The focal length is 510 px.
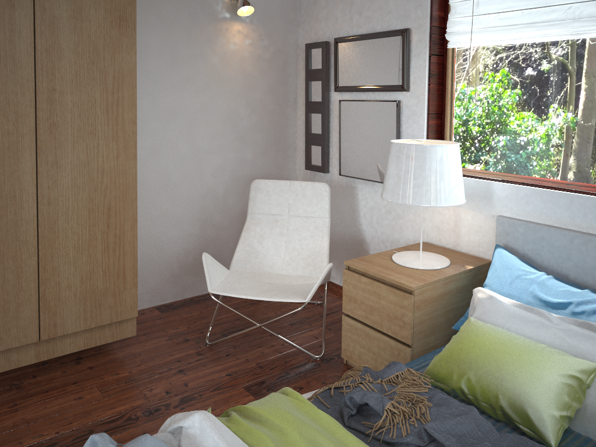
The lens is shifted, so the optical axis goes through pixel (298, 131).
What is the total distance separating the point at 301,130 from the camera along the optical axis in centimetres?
374

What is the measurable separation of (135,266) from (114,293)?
0.15m

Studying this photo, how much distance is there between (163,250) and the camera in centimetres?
319

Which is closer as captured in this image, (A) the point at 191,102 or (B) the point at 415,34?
(B) the point at 415,34

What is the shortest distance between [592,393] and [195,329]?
200cm

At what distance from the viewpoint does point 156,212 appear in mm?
3146

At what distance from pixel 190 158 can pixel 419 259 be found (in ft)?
5.16

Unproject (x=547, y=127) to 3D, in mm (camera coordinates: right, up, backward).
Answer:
(1203, 20, -2445)

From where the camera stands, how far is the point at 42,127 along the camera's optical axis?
2.18 m

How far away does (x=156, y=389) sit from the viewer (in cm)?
227

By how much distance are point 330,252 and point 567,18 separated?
2.06 metres

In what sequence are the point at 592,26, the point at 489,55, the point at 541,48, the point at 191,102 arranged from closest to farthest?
the point at 592,26 < the point at 541,48 < the point at 489,55 < the point at 191,102

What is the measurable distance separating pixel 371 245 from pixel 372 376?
1.46 m

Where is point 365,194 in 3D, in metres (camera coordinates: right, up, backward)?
(0.43, -0.40, -3.24)

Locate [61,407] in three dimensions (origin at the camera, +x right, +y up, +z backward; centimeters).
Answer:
(-99, -115, -212)

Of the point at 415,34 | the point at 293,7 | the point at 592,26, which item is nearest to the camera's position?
the point at 592,26

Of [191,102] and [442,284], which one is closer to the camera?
[442,284]

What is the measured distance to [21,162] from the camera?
2.14 m

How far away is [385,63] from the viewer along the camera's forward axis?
3.03 metres

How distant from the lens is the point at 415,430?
141cm

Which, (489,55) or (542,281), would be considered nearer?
(542,281)

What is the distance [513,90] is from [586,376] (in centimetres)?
141

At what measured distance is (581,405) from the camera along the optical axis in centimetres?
153
